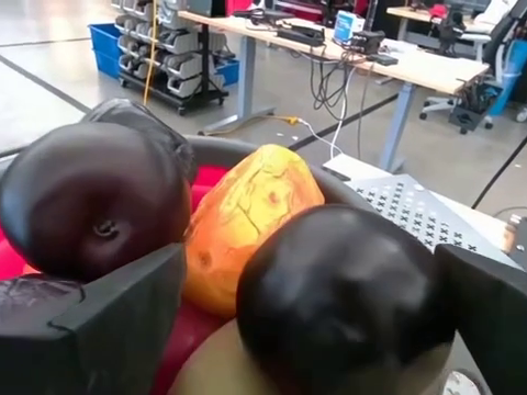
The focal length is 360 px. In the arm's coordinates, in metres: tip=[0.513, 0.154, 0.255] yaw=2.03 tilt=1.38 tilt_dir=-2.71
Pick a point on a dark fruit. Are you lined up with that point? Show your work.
Dark fruit: pixel (338, 291)
Where the gripper would land if lowered vertically: (313, 263)
Gap right in the picture ~ 0.002 m
Gap up in the picture ~ -0.022 m
Picture right, in the arm's axes = (cos(yaw), sin(yaw)) = (cos(2.03), sin(2.03)) = (-0.443, 0.896)
Picture up, in the arm's axes = (-sin(yaw), cos(yaw)) = (-0.896, -0.443)
Move = gap right * picture right + gap up * picture up = 0.002 * (-0.443, 0.896) + (-0.022) * (-0.896, -0.443) = (0.019, 0.012) m
Target = tip + move = (0.513, 0.154) + (0.019, 0.012) = (0.532, 0.166) m
Length of the move = sqrt(0.019**2 + 0.012**2) = 0.022 m
Lined up (within 0.02 m)? 0.022 >= 0.02, so no
